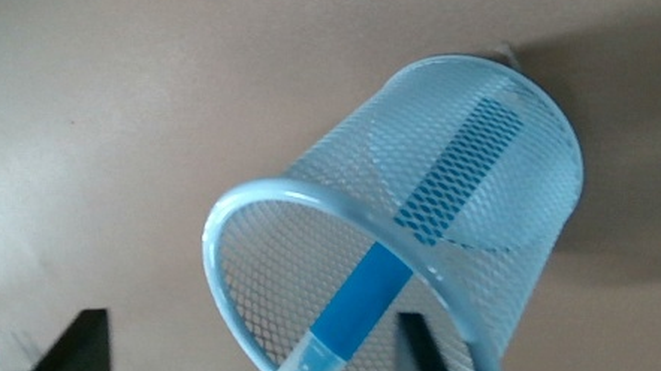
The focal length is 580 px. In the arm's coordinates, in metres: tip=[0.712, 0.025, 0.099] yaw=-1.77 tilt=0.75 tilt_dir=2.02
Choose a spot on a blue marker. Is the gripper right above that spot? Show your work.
Blue marker: pixel (377, 287)
Where the gripper would land: (418, 164)
Gap right in the image ≈ 0.023 m (as if seen from straight overhead; perspective puts the point's pixel left of the landing spot)
Gap up in the image ≈ 0.010 m (as if seen from straight overhead; perspective puts the point's pixel below the landing spot)
Image right, in the arm's axes = (cos(yaw), sin(yaw)) = (cos(-1.77), sin(-1.77)) = (-0.198, -0.980)
Image up, in the arm's axes = (-sin(yaw), cos(yaw)) = (0.980, -0.198)
Move = gap right × image right + gap up × image up = 0.023 × (-0.198, -0.980) + 0.010 × (0.980, -0.198) = (0.005, -0.025) m
Target = tip + move = (0.712, 0.025) + (0.005, -0.025) = (0.717, 0.000) m
Distance to move = √(0.005² + (-0.025)²) = 0.025 m
Lined up (within 0.02 m)? 0.025 ≥ 0.02, so no
